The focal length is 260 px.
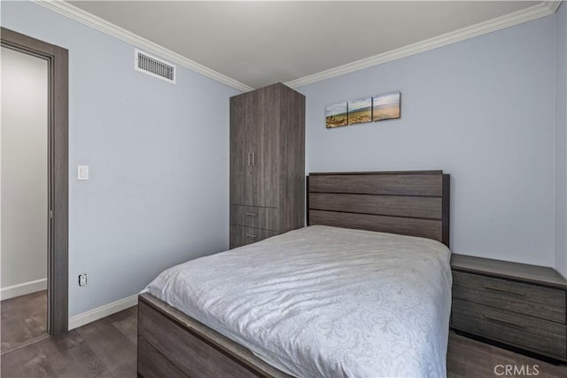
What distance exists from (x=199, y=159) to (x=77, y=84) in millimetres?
1277

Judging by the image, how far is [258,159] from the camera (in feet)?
10.2

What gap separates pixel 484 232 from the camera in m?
2.20

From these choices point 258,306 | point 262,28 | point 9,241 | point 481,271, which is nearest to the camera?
point 258,306

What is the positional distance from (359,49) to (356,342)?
2.62 m

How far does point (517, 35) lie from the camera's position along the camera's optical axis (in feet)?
6.82

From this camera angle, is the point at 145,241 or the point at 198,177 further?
the point at 198,177

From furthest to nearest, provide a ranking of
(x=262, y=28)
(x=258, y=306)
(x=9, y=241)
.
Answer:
(x=9, y=241) → (x=262, y=28) → (x=258, y=306)

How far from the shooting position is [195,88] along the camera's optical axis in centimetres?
295

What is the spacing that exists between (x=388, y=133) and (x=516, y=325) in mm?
1847

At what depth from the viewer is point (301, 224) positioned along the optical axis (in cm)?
329

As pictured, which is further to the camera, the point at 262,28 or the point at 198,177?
the point at 198,177

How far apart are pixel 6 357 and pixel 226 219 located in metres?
2.13

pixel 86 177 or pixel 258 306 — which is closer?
pixel 258 306

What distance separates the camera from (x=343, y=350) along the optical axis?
0.79 meters

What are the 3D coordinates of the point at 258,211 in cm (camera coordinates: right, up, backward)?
(-31, -27, -312)

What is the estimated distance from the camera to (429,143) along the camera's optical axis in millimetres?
2473

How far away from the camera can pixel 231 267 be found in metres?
1.46

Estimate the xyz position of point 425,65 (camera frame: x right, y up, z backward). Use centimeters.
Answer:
(138, 120, -249)

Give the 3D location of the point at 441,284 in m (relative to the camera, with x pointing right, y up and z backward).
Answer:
(0.88, -0.53, -1.43)

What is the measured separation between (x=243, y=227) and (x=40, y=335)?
6.54 feet

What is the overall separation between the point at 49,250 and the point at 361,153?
2945 mm

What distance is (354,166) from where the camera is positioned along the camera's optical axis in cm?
292
